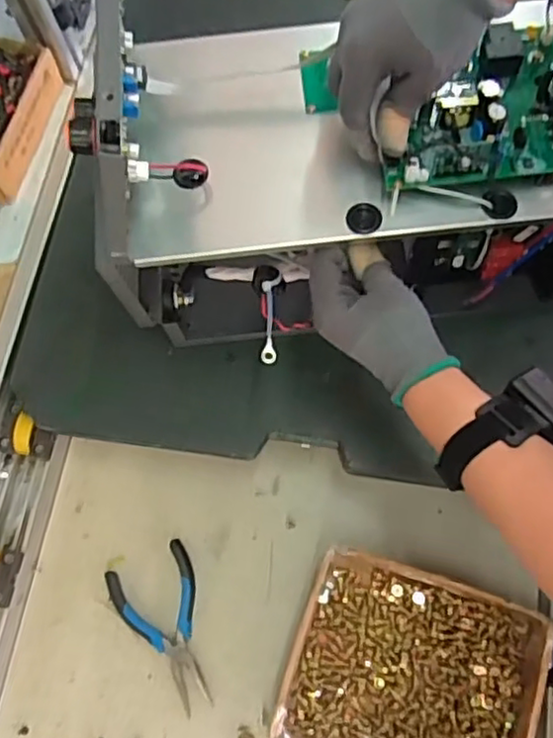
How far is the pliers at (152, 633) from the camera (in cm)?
64.0
